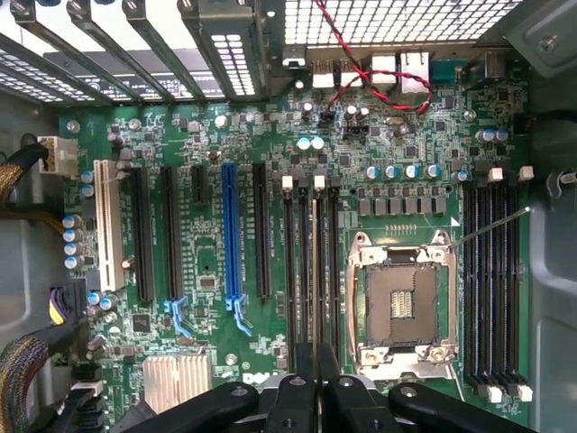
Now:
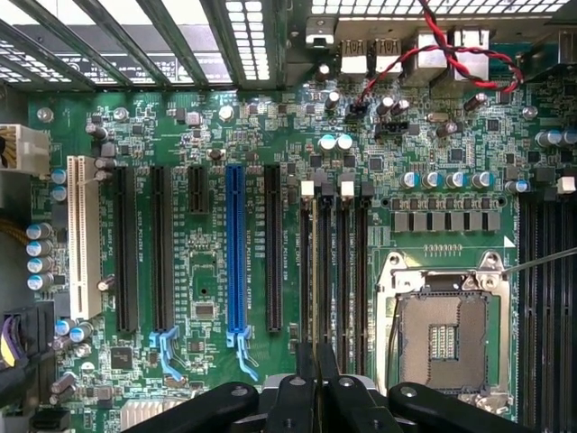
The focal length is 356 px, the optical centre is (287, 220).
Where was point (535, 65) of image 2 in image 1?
[474, 76]
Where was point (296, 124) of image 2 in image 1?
[278, 129]
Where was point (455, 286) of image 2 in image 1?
[411, 259]
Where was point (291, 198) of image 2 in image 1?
[276, 189]
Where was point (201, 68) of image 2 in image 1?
[198, 85]
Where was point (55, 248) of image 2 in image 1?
[85, 235]
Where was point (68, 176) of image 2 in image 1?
[94, 176]
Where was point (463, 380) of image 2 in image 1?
[419, 334]
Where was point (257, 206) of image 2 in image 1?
[248, 197]
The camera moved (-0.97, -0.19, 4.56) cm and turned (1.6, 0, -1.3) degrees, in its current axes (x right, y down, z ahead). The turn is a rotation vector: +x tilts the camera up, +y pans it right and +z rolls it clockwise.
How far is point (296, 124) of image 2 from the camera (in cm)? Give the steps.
Same point in image 1: (278, 129)
Lens distortion: small
Corrected for the turn = (278, 129) rotated by (-1.6, 0, 1.3) degrees = (280, 139)
Shift in x = 280 − 296 = -16 px
Pixels from centre = 280 − 287 = -7 px
Depth = (focal length × move right − pixels from centre × move ahead) / shift = (356 × (-0.97) − (-7) × 4.56) / (-16) = (-345.32 − (-31.92)) / (-16) = -313.4 / (-16) = 19.6 cm
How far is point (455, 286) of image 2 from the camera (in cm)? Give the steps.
Same point in image 1: (411, 259)
Lens distortion: small
Corrected for the turn = (411, 259) rotated by (-1.6, 0, 1.3) degrees = (410, 272)
Shift in x = 410 − 455 = -45 px
Pixels from centre = 410 − 287 = 123 px
Depth = (focal length × move right − pixels from centre × move ahead) / shift = (356 × (-0.97) − 123 × 4.56) / (-45) = (-345.32 − 560.88) / (-45) = -906.2 / (-45) = 20.1 cm
